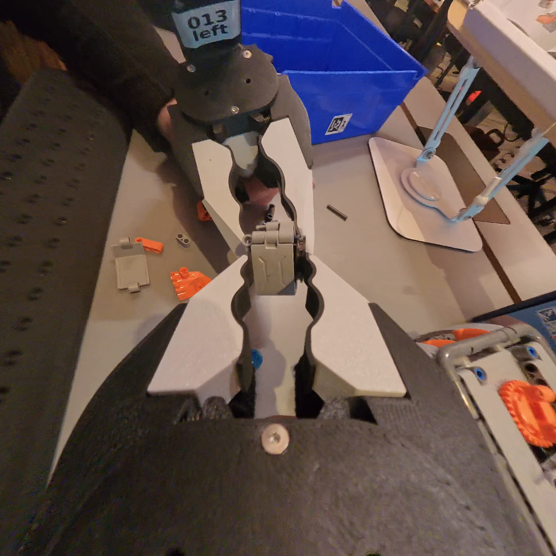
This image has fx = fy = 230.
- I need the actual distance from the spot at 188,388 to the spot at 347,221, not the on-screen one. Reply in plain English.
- The 3D distance between the spot at 188,388 and the spot at 347,221 comes to 293 millimetres.
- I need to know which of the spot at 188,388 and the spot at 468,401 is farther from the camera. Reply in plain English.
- Depth comparison of the spot at 188,388 and the spot at 468,401: the farther is the spot at 468,401.
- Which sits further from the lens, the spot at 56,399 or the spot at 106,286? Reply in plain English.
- Of the pair the spot at 106,286 and the spot at 56,399, the one farther out is the spot at 106,286.
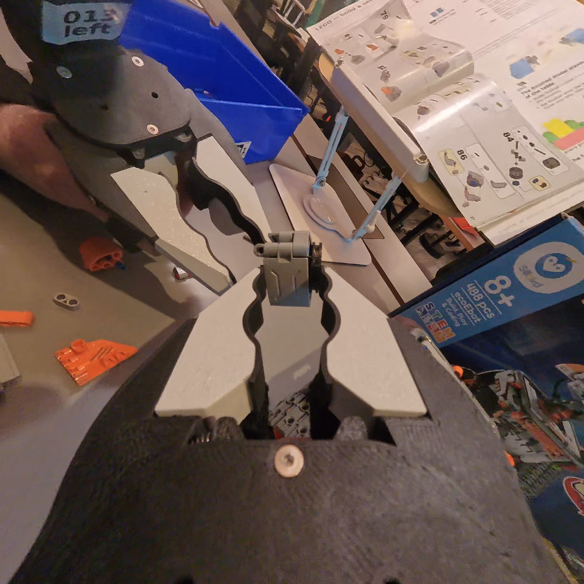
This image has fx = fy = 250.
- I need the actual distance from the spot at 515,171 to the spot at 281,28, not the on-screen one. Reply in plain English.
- The 3D distance between the spot at 515,171 and the spot at 281,28 comes to 2718 millimetres.
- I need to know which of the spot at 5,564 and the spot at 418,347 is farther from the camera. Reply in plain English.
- Depth comparison of the spot at 5,564 and the spot at 418,347: the farther is the spot at 5,564.
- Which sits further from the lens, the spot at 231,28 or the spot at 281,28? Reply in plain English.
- Of the pair the spot at 281,28 and the spot at 231,28, the one farther out is the spot at 281,28.
